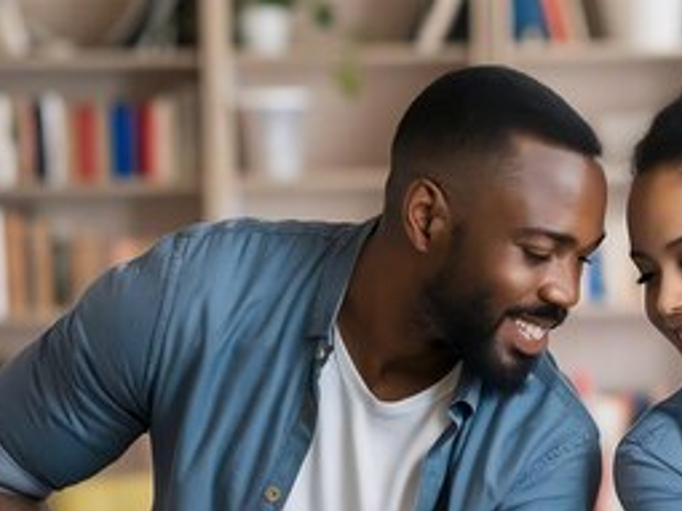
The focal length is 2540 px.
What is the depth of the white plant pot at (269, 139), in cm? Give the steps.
Opposite edges: (274, 86), (274, 181)
Actual span ≈ 23.3 cm
Apparent span = 181 − 86 = 95 px
Depth = focal length × actual span / apparent span = 2540 × 23.3 / 95 = 623.0 cm
